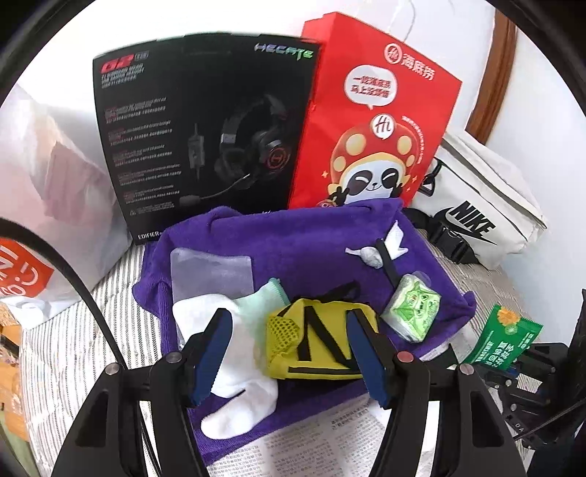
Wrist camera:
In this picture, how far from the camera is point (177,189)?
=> roughly 21.2 centimetres
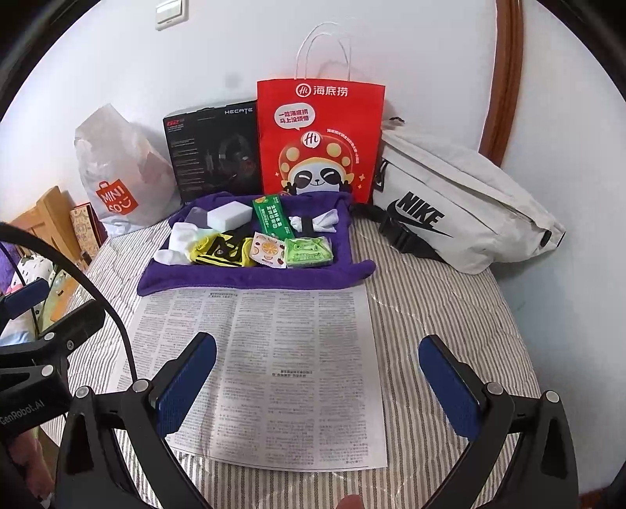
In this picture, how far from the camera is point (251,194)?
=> roughly 49.9 centimetres
